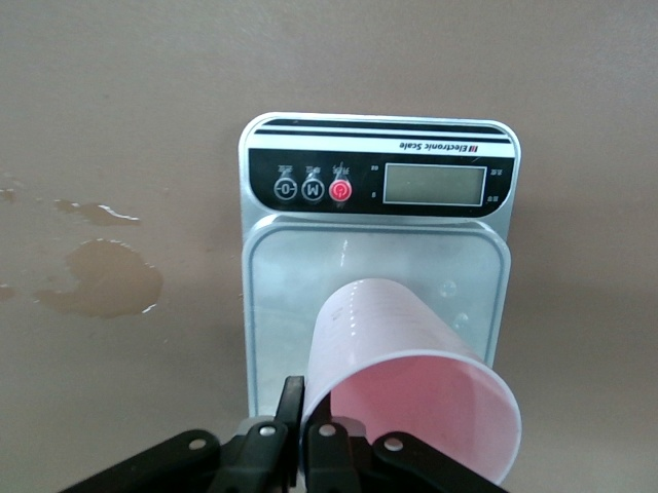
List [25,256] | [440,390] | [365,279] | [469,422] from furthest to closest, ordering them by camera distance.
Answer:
[25,256], [365,279], [440,390], [469,422]

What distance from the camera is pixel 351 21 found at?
206 millimetres

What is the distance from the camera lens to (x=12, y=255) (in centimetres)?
24.3

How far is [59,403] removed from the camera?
0.278m

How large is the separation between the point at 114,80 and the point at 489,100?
0.205 metres

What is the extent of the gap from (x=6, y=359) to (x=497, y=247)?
0.322 m

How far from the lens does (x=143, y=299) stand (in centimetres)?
25.4

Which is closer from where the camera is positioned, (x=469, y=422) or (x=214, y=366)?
(x=469, y=422)

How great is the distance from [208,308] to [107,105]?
131 millimetres

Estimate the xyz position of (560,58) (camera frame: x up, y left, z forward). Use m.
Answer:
(0.105, -0.124, 0.214)

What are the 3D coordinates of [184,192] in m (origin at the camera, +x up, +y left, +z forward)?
(0.034, 0.086, 0.233)

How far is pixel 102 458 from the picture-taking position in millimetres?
295

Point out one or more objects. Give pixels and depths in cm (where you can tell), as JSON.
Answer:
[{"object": "pink cup", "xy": [401, 359]}, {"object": "scale", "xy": [279, 267], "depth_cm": 21.3}]

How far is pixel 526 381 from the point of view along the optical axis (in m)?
0.282

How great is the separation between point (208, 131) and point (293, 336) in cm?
12.4

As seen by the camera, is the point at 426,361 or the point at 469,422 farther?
the point at 426,361

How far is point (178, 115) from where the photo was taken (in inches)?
8.62

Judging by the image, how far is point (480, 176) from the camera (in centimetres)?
21.4
